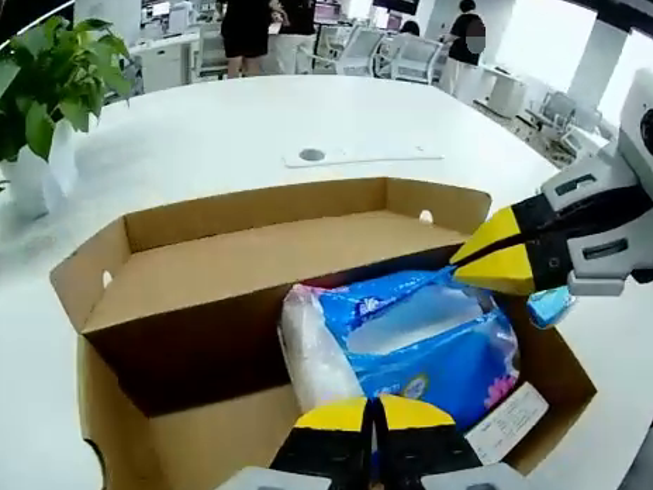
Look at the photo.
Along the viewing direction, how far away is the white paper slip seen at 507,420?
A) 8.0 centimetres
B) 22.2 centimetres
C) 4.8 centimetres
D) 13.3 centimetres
D
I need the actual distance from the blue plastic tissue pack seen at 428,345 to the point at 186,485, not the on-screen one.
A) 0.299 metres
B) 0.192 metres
B
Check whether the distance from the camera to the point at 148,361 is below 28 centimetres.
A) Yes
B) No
A
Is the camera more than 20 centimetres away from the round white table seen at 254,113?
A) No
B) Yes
B
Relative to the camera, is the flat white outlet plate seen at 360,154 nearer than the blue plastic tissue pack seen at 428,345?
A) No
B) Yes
A
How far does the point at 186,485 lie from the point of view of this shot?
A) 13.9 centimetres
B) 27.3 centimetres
A
